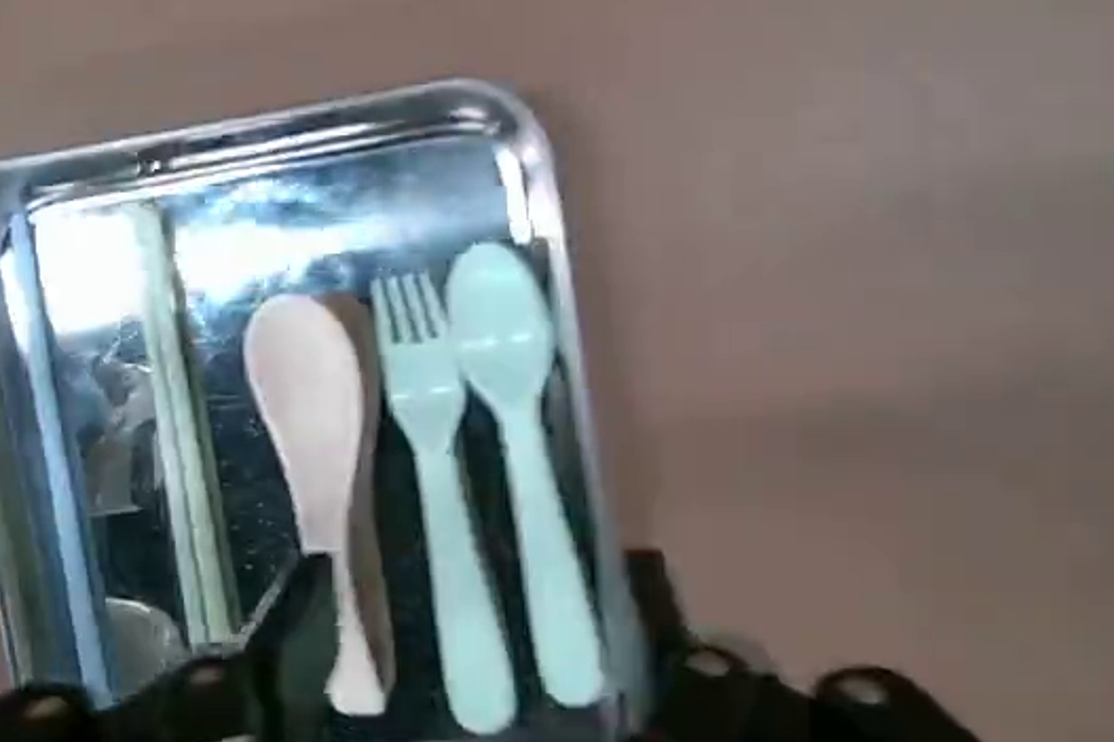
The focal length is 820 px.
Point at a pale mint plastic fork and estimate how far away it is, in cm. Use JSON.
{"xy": [425, 392], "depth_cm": 27.2}
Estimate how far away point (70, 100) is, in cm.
28.2
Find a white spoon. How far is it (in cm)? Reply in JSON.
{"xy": [303, 366], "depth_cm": 26.3}
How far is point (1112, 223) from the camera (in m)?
0.264
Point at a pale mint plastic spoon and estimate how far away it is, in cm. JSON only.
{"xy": [495, 303], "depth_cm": 26.7}
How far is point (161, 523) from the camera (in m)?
0.286
